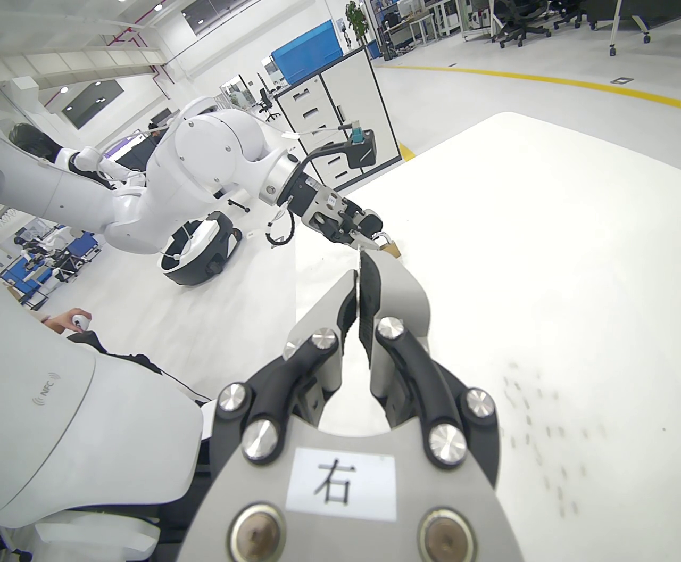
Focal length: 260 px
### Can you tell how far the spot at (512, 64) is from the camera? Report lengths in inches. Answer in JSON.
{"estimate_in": 110.4}

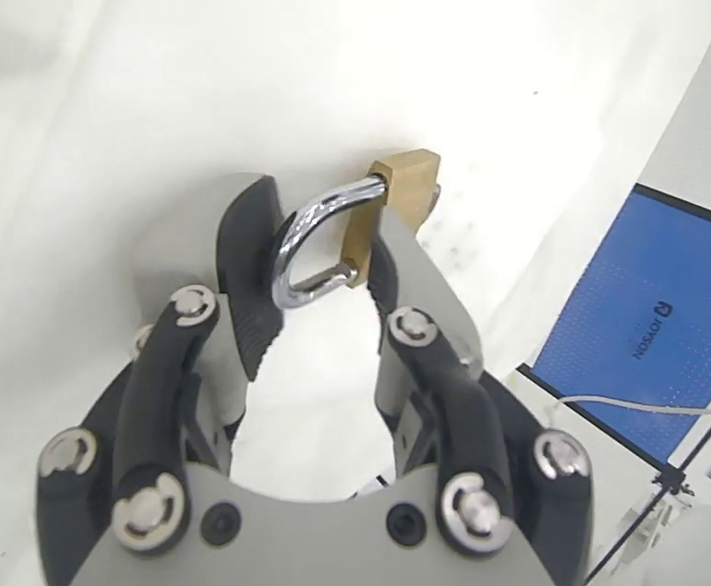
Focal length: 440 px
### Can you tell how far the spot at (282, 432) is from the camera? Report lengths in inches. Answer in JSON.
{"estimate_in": 8.4}

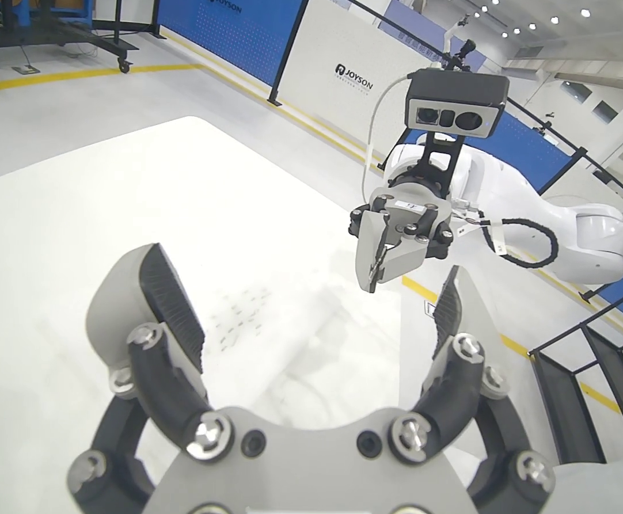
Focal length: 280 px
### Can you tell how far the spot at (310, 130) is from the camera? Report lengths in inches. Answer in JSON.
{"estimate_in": 115.3}

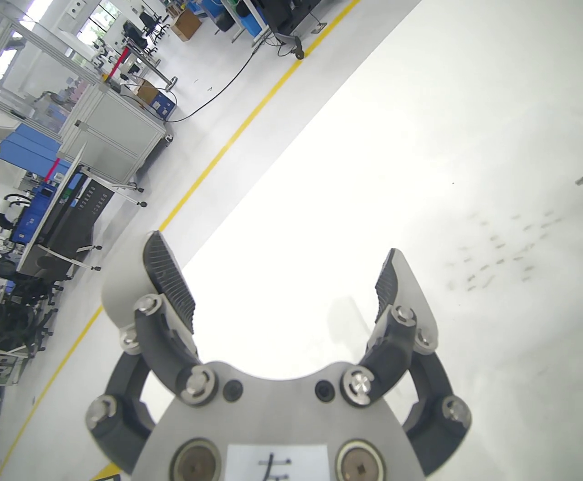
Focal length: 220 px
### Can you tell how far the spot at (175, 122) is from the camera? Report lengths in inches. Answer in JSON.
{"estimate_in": 114.2}

